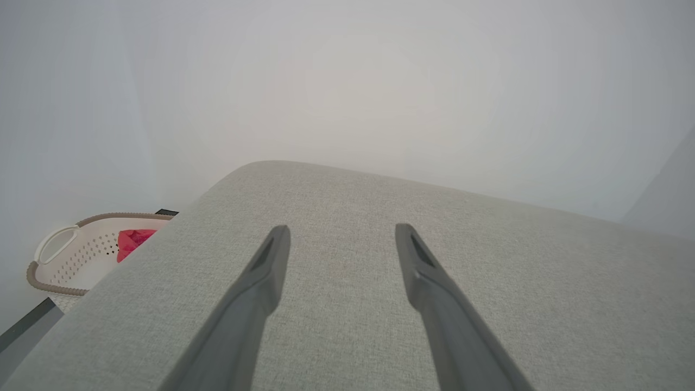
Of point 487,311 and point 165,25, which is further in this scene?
point 165,25

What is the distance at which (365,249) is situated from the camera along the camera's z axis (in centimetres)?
29.6

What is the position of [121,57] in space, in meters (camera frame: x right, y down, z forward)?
(-0.514, -0.303, 0.583)

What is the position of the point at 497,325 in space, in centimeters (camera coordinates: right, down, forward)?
(13.3, 12.0, 22.8)

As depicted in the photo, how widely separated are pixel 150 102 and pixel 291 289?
0.663 m

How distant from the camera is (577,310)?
0.242 m

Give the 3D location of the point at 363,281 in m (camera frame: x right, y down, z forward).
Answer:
(0.018, 0.091, 0.261)

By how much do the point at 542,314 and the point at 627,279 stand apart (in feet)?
0.458

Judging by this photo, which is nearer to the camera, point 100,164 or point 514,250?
point 514,250

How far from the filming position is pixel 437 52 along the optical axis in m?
0.495

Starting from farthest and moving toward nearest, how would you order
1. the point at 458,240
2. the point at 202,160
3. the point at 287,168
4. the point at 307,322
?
1. the point at 202,160
2. the point at 287,168
3. the point at 458,240
4. the point at 307,322

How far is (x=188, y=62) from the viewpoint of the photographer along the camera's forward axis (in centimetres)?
57.7

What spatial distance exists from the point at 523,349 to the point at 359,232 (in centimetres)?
18.7

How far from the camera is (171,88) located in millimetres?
615

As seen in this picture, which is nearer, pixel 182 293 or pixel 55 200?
pixel 182 293

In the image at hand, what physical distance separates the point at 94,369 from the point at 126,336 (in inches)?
1.08

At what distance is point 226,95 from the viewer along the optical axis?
60.3 centimetres

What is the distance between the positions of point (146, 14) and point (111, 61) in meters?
0.137

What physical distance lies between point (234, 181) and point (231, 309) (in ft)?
1.271

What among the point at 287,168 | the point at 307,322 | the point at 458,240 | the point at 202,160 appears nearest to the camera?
the point at 307,322

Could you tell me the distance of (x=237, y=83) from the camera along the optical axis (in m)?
0.586

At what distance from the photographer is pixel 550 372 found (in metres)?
0.200

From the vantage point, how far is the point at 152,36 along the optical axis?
21.91 inches
